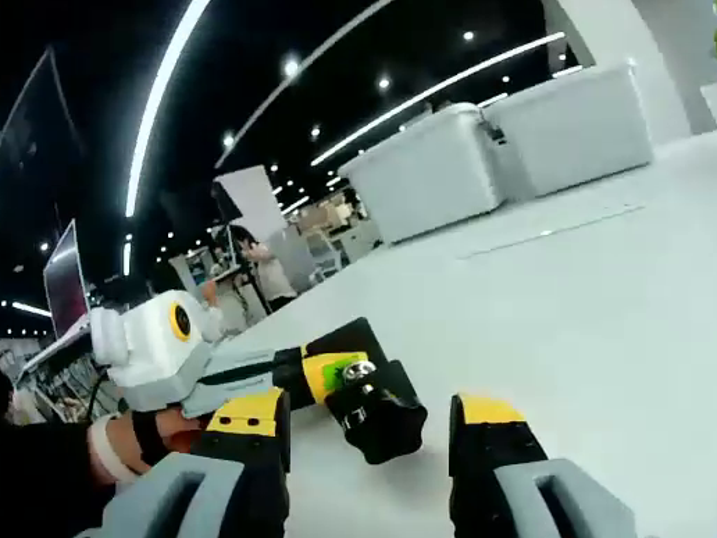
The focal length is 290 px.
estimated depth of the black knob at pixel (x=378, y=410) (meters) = 0.1
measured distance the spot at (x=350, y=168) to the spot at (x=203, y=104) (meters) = 3.0
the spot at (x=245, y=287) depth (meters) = 1.9
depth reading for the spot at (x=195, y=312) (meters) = 1.3
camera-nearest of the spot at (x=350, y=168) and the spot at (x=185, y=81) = spot at (x=350, y=168)
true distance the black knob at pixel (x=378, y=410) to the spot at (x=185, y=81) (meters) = 3.3
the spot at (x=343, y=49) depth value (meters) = 2.8
